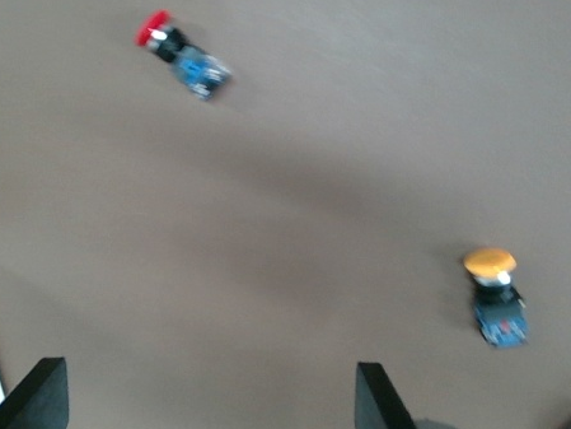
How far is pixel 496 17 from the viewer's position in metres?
0.406

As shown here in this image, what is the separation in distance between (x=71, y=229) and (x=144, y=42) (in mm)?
201

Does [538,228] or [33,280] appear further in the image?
[33,280]

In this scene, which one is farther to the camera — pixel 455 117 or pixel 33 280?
pixel 33 280

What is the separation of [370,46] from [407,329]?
0.858 feet

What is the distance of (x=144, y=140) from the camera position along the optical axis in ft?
1.476

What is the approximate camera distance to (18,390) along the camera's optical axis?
0.125m

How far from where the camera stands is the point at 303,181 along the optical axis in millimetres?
450

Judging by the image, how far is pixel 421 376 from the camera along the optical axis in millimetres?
491

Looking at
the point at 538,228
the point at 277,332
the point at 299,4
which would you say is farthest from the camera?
the point at 277,332

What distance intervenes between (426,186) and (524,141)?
8.8 cm

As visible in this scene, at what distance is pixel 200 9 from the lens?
41.7cm

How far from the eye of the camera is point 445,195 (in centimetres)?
44.5

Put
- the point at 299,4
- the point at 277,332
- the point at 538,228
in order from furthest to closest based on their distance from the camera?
the point at 277,332 > the point at 538,228 > the point at 299,4

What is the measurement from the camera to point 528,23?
405 mm

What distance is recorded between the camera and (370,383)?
0.444 ft

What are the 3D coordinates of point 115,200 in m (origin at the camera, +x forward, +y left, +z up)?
(0.467, 0.166, 0.014)

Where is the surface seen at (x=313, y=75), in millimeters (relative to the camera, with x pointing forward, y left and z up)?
(426, -24, 121)

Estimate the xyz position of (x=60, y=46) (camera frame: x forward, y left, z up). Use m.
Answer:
(0.432, 0.208, 0.155)

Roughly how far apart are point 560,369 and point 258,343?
0.924 ft

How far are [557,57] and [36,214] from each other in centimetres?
49.3

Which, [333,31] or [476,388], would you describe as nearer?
[333,31]

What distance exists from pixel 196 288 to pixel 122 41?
0.243 metres
